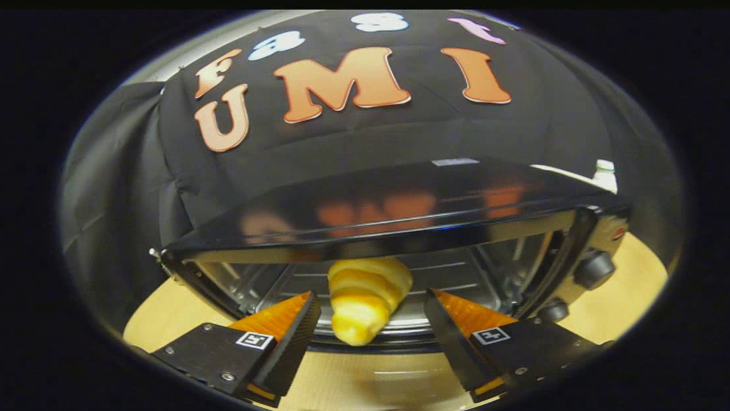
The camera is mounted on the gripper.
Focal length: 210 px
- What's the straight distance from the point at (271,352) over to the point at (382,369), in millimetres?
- 169 mm
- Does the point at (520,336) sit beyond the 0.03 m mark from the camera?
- yes
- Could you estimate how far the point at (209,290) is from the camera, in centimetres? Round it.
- 16 cm
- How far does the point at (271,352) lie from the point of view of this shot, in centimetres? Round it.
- 6 cm
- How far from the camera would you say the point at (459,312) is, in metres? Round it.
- 0.10 m
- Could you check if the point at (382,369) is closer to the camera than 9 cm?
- no
